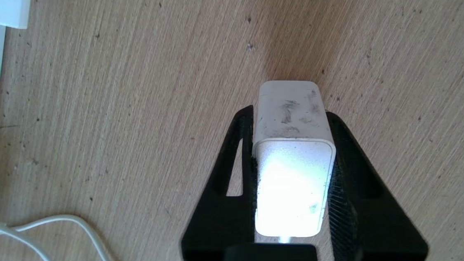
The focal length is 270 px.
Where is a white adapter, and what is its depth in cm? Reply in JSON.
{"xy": [294, 148], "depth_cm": 9.4}
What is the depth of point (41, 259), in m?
0.180
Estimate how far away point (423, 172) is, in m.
0.153
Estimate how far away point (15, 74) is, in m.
0.143
